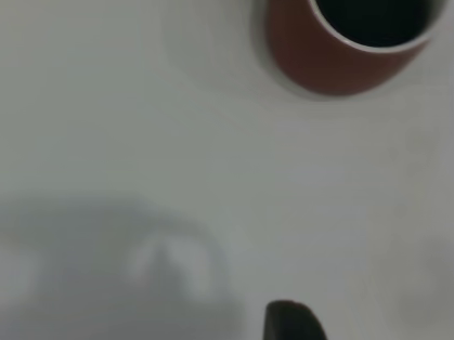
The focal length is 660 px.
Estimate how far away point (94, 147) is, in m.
0.431
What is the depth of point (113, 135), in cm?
43.2
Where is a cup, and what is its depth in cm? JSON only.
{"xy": [325, 61], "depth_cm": 37.7}
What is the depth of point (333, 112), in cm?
43.5
